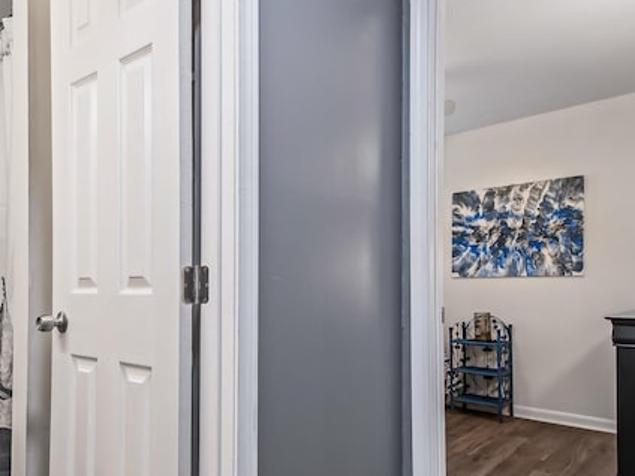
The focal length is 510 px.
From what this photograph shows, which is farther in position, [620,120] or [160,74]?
[620,120]

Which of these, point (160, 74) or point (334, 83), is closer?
point (160, 74)

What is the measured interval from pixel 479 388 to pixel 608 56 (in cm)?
267

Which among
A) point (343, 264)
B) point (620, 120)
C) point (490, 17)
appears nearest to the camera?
point (343, 264)

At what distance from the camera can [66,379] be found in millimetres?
1432

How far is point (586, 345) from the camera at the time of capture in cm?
395

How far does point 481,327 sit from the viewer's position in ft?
14.4

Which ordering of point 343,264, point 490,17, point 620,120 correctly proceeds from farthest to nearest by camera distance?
point 620,120
point 490,17
point 343,264

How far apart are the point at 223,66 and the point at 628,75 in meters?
3.40

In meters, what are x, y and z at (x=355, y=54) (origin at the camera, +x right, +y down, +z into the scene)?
(0.11, -0.54, 1.56)

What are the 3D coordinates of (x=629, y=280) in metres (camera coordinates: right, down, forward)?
(2.27, 0.32, 3.79)

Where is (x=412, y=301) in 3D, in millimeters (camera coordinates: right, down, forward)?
(311, 212, 1684)

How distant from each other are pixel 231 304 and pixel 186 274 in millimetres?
131

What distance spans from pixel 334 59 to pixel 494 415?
3.63 metres

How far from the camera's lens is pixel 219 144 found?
1.17m

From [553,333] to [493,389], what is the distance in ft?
2.24

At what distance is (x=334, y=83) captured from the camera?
1475 mm

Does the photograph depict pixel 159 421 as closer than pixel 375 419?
Yes

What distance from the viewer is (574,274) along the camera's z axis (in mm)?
4034

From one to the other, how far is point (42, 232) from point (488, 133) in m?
3.91

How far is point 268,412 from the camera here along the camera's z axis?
1.20 m

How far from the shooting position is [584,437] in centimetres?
359

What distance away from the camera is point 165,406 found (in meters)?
1.14
